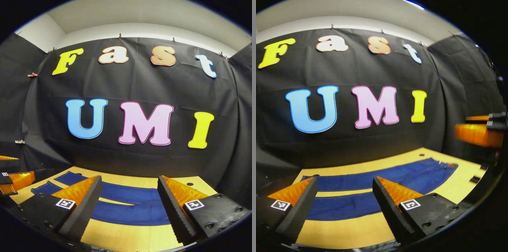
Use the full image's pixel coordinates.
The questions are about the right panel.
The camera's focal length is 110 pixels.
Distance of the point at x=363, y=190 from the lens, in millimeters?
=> approximately 503 mm
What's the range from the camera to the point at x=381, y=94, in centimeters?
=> approximately 74.0 cm
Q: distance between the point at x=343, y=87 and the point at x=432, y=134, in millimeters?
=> approximately 969 mm
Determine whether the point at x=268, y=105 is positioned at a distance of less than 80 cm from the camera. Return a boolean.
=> true
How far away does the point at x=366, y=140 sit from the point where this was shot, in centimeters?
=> approximately 75.8 cm
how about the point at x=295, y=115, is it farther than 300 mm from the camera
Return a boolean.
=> true
